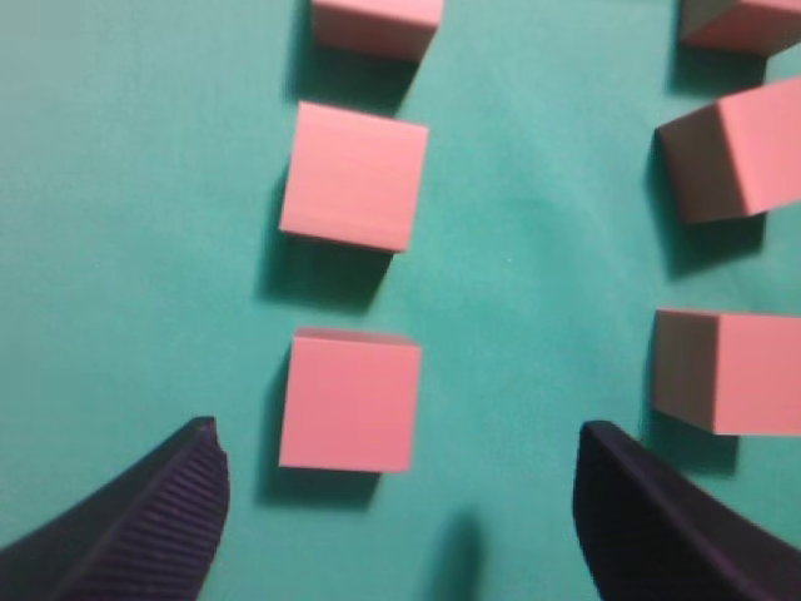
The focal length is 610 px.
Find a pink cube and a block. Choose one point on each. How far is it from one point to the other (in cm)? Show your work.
Pink cube: at (352, 393), depth ≈ 14.4 cm
Block: at (357, 163), depth ≈ 14.1 cm
Offset in the image plane ≈ 5.4 cm
Depth offset = 14.4 - 14.1 = 0.3 cm
Distance = √(offset in the image plane² + depth offset²) = √(5.4² + 0.3²) = 5.4 cm
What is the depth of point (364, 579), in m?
0.173
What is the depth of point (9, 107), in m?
0.159
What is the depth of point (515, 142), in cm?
17.5
